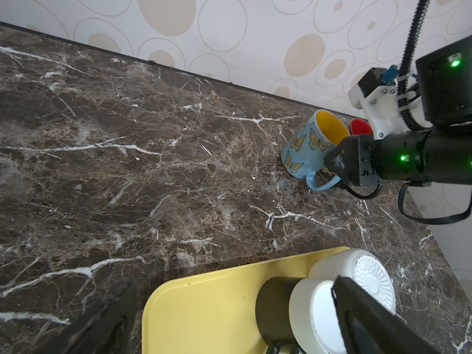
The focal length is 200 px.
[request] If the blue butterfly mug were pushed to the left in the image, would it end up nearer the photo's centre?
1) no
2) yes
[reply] 2
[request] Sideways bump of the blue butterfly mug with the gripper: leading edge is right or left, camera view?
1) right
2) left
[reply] 1
